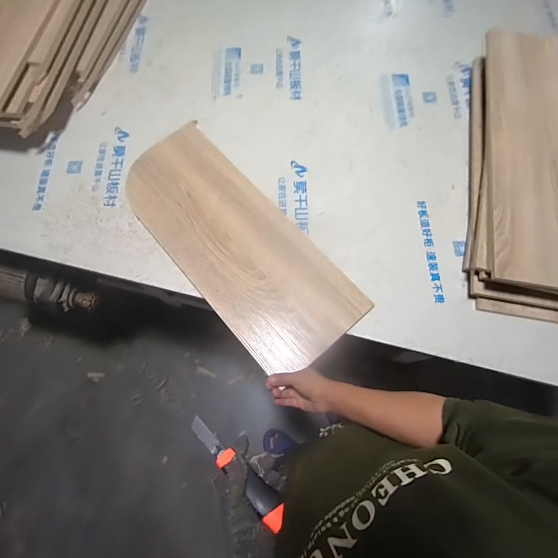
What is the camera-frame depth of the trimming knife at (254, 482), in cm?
48.3
